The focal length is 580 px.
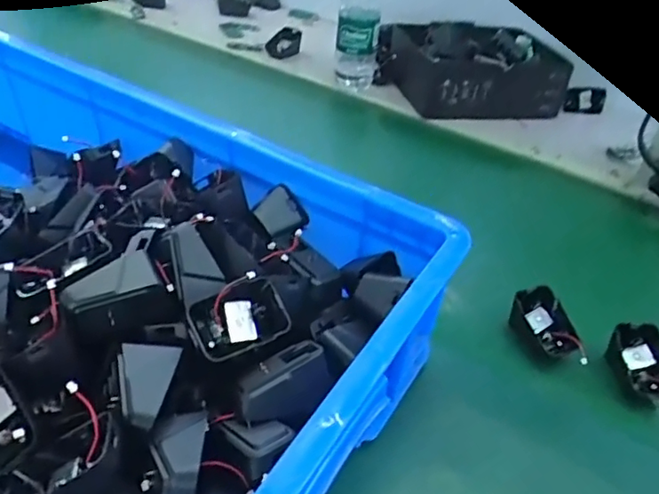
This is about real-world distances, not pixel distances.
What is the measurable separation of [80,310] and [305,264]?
0.170 metres

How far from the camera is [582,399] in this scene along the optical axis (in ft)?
1.743

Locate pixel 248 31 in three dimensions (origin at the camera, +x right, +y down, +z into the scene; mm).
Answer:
(-157, -416, 1116)

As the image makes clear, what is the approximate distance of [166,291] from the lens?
41.8 cm

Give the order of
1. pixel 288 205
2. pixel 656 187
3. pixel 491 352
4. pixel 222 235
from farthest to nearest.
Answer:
pixel 656 187, pixel 491 352, pixel 288 205, pixel 222 235

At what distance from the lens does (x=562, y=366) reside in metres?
0.540

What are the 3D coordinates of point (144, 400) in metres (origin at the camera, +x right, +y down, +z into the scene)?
(-0.109, 0.090, 0.341)

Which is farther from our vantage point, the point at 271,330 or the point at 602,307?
the point at 602,307

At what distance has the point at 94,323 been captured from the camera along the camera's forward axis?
1.270 ft

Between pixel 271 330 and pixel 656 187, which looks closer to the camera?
pixel 271 330

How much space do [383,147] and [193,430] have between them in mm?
799

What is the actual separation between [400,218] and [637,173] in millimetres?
480

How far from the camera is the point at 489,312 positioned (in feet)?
1.898

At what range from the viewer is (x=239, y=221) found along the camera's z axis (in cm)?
48.3

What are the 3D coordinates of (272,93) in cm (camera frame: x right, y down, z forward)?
(-11.2, -29.9, 112.7)

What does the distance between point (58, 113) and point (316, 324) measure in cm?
41.4

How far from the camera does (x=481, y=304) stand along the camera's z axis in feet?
1.909

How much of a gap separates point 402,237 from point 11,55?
19.73 inches

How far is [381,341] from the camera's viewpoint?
360mm

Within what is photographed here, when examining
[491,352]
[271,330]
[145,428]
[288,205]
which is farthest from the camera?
[491,352]

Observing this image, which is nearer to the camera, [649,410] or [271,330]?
[271,330]

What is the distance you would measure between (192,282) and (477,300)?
30.1cm

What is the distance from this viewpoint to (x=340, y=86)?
39.45 inches
